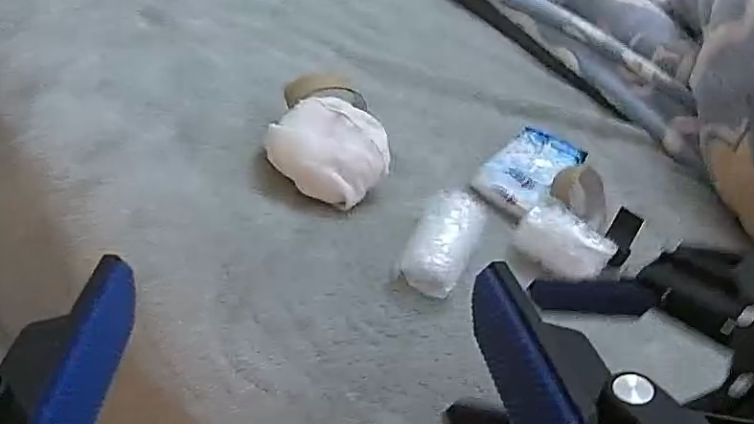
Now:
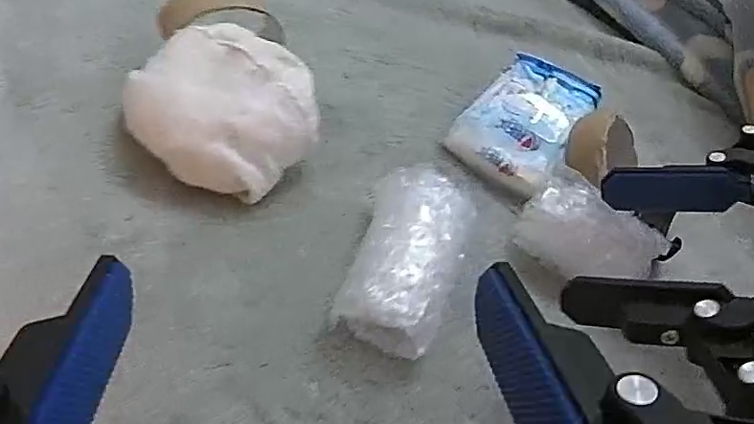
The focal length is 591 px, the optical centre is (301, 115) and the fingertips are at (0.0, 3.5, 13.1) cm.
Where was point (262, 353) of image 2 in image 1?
[352, 291]
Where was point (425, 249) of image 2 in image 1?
[452, 235]
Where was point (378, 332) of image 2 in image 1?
[423, 283]
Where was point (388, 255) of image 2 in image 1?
[428, 239]
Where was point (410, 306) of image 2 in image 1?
[442, 268]
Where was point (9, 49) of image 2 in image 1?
[174, 104]
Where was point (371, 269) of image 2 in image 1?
[417, 247]
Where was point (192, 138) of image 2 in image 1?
[313, 165]
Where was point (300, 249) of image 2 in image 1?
[376, 237]
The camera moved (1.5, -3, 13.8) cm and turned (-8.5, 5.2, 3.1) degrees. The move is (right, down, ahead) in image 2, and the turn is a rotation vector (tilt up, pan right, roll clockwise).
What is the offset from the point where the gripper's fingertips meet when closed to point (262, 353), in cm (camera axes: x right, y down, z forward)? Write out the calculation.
In image 1: (352, 291)
Lens distortion: small
With the camera's turn undone = (352, 291) rotated by (8.5, -5.2, -3.1) degrees = (304, 197)
Shift in y = 197 − 353 = -156 px
Pixels from centre = 197 − 115 = 82 px
Depth = (focal length × move down − pixels from centre × move ahead) / shift = (591 × (-3) − 82 × 13.8) / (-156) = (-1773 − 1131.6) / (-156) = -2904.6 / (-156) = 18.6 cm
Right of the camera ≈ -1.3 cm
Down from the camera ≈ 8.0 cm
From the fingertips = (right, down, depth) − fingertips = (-1.3, 8.0, 18.6) − (0.0, 3.5, 13.1) = (-1.3, 4.5, 5.5) cm
Would the fingertips close on that exact spot? no
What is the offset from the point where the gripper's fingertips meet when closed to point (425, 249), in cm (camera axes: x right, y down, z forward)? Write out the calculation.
In image 1: (452, 235)
Lens distortion: small
With the camera's turn undone = (452, 235) rotated by (8.5, -5.2, -3.1) degrees = (397, 138)
Shift in y = 138 − 249 = -111 px
Pixels from centre = 138 − 115 = 23 px
Depth = (focal length × move down − pixels from centre × move ahead) / shift = (591 × (-3) − 23 × 13.8) / (-111) = (-1773 − 317.4) / (-111) = -2090.4 / (-111) = 18.8 cm
Right of the camera ≈ 4.1 cm
Down from the camera ≈ 4.4 cm
From the fingertips = (right, down, depth) − fingertips = (4.1, 4.4, 18.8) − (0.0, 3.5, 13.1) = (4.1, 0.9, 5.7) cm
Would the fingertips close on that exact spot? no
